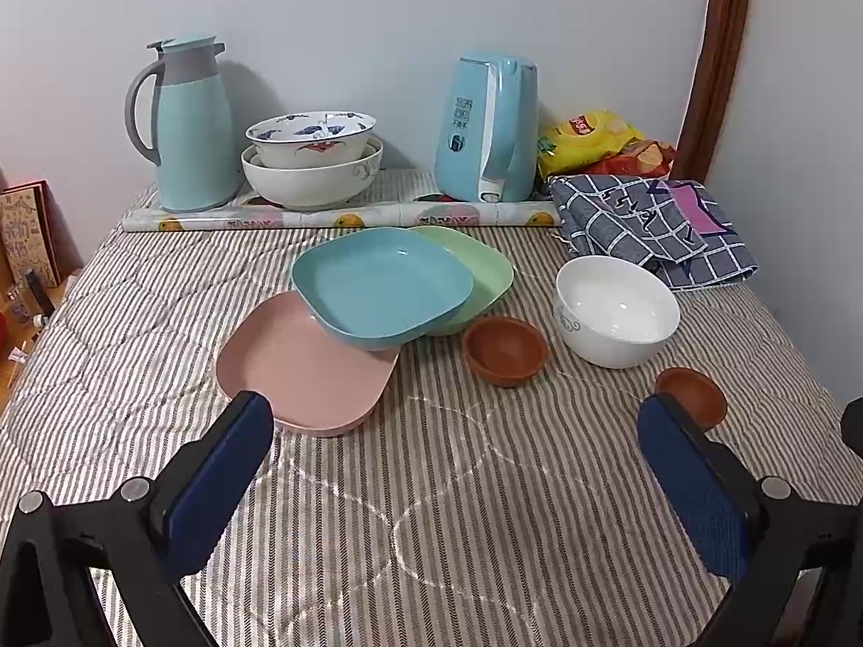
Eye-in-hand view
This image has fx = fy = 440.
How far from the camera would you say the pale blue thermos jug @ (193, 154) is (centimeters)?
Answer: The camera is 49.1 cm from the pale blue thermos jug @ (193, 154).
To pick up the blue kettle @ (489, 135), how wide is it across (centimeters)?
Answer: It's about 13.0 cm across.
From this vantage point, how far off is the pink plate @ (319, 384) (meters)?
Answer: Depth: 0.332 m.
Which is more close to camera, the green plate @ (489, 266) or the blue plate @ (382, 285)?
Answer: Going with the blue plate.
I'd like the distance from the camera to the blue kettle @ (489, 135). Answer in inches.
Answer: 21.0 in.
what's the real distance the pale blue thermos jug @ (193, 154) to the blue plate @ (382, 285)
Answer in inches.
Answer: The distance is about 13.5 in.
